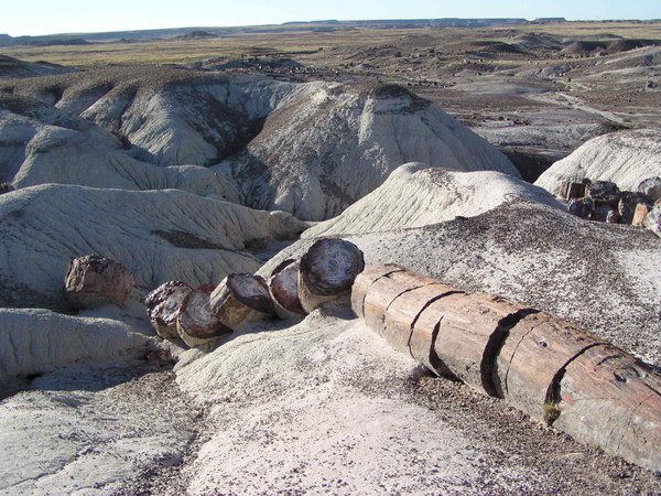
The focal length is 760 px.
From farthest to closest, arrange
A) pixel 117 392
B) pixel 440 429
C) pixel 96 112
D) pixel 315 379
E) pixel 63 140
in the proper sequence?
pixel 96 112
pixel 63 140
pixel 117 392
pixel 315 379
pixel 440 429

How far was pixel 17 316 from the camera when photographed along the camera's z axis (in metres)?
16.8

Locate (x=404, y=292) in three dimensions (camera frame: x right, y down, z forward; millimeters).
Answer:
(1254, 752, 12844)

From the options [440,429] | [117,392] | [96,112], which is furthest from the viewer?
[96,112]

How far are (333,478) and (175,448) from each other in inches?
132

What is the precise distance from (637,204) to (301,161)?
2057cm

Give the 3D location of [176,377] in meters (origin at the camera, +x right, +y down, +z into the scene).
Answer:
(-3.17, 2.67, 15.72)

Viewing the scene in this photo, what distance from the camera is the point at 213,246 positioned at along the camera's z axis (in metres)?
26.7

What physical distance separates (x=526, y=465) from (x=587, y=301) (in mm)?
5541

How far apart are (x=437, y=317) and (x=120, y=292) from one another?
11112 millimetres

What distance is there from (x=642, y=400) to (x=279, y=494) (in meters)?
4.35

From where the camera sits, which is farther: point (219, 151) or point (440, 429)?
point (219, 151)

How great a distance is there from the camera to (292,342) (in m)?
14.1

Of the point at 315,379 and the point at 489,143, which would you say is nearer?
the point at 315,379

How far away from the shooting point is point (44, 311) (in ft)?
56.9

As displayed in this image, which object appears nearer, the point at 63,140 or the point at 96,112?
the point at 63,140

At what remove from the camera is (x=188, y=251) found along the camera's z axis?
82.6ft

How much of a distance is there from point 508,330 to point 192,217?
19207mm

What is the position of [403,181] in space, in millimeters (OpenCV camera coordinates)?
(2578, -2346, 26812)

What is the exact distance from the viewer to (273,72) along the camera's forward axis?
255 feet

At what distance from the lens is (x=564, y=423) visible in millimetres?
9562

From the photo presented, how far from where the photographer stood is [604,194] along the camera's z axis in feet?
75.4

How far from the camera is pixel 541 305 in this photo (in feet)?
45.4
